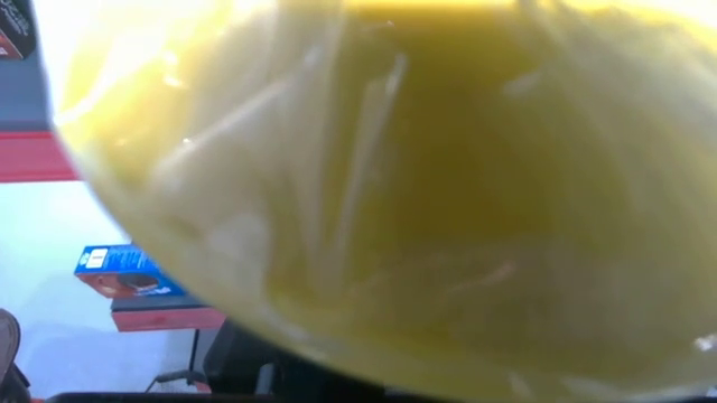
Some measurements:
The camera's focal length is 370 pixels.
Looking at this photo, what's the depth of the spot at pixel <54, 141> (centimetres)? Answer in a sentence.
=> The z-distance from the camera to the spot at pixel <54, 141> is 26.4 centimetres.
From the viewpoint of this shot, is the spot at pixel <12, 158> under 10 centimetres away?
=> no
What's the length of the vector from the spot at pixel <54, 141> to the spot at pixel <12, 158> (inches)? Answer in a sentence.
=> Measured point to point, the spot at pixel <54, 141> and the spot at pixel <12, 158> are 1.5 inches apart.
